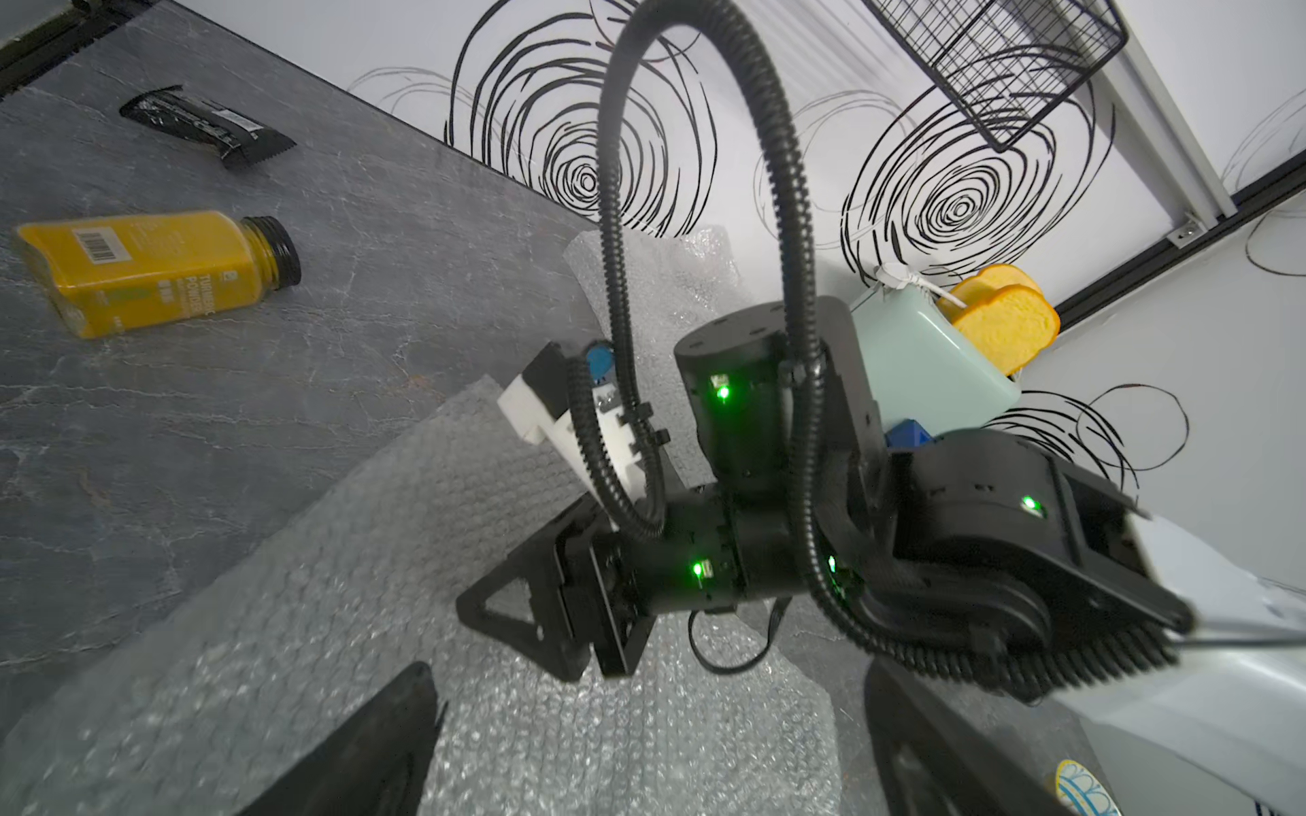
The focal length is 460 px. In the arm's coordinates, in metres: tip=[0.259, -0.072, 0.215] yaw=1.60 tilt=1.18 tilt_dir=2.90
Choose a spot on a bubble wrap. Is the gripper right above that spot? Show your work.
Bubble wrap: at (174, 732)
Where the gripper would land: (437, 728)
Gap right in the image ≈ -0.102 m
Gap up in the image ≈ -0.004 m
Image right, in the arm's axes = (cos(yaw), sin(yaw)) = (cos(1.60), sin(1.60)) = (-0.029, 1.000)
Image up, in the arm's axes = (-sin(yaw), cos(yaw)) = (-1.000, -0.029)
Move = gap right · image right + gap up · image up = -0.102 · (-0.029, 1.000) + (-0.004) · (-1.000, -0.029) = (0.007, -0.102) m
Target = tip + move = (0.259, -0.072) + (0.007, -0.102) = (0.266, -0.174) m
Length of the move = √(0.007² + (-0.102)²) = 0.102 m
Lined up (within 0.02 m)? 0.102 ≥ 0.02, so no
